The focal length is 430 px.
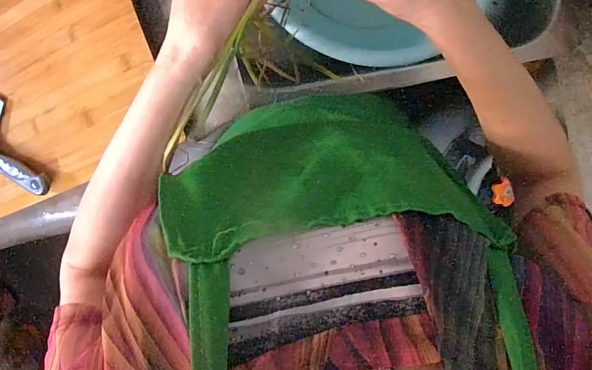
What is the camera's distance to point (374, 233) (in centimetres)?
22.1

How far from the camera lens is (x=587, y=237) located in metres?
0.251

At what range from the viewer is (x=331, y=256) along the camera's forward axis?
0.222 metres

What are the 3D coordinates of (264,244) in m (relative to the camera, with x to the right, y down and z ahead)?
(-0.016, 0.032, 0.224)

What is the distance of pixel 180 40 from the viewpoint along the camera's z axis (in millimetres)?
255

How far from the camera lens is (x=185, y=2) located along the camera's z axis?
9.76 inches

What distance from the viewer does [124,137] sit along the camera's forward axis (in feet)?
0.940

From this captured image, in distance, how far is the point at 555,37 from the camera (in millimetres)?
484

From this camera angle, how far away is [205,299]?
20.5 cm

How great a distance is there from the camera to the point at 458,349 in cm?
18.7
